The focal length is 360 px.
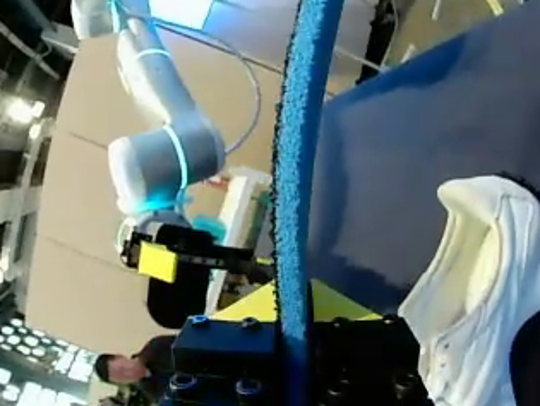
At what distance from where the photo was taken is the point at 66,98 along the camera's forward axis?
1932 mm

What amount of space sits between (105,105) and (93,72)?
0.218m

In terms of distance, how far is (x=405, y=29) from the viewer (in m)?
2.056

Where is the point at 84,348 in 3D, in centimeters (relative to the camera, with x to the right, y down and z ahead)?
(-138.4, 114.0, 232.2)

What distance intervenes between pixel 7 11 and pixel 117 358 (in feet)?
18.870

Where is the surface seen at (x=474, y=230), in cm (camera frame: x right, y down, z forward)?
(16.4, 2.8, 26.3)

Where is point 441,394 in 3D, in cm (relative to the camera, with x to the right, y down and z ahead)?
(11.7, 14.3, 21.4)

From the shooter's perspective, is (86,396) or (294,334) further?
(86,396)

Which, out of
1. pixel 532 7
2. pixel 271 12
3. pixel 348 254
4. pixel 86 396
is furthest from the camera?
pixel 86 396

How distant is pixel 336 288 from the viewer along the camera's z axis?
57.7cm

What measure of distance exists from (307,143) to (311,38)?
0.021m

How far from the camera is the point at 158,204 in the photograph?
50.9 centimetres

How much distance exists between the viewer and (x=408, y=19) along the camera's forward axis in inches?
79.74

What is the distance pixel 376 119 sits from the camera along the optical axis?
0.607 meters

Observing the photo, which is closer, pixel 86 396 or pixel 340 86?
pixel 340 86

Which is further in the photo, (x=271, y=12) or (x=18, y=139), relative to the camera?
(x=18, y=139)

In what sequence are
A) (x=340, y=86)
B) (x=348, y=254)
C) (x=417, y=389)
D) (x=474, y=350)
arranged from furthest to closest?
(x=340, y=86) > (x=348, y=254) > (x=474, y=350) > (x=417, y=389)

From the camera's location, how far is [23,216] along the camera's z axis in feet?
20.233

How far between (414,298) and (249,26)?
7.172 ft

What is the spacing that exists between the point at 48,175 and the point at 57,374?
577.5 cm

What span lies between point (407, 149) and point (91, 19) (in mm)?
571

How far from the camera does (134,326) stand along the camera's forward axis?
7.764 ft

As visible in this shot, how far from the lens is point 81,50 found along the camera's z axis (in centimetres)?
186.1
